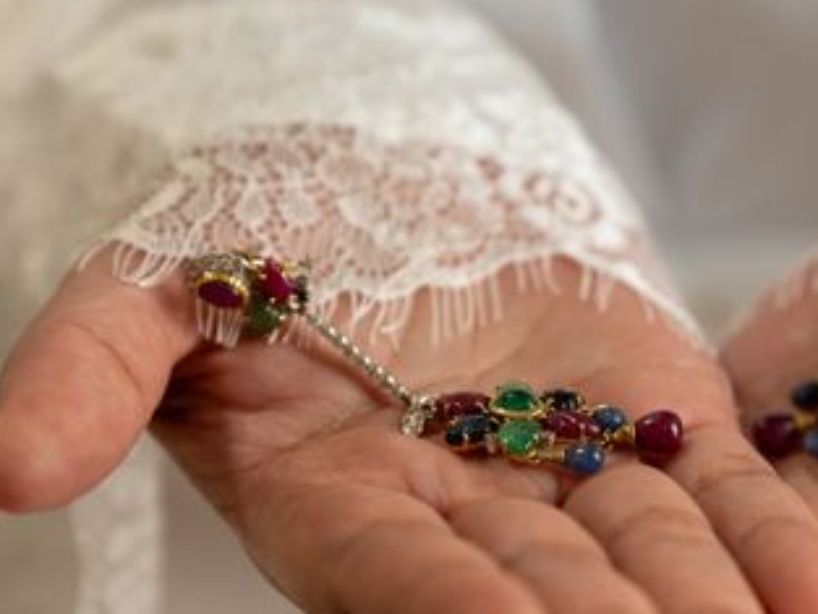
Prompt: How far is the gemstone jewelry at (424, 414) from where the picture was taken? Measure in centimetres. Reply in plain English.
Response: In this image, the depth of the gemstone jewelry at (424, 414) is roughly 47.0 centimetres.

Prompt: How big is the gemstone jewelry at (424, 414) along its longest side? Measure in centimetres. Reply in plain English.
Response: The span of the gemstone jewelry at (424, 414) along its longest direction is 8.5 centimetres.

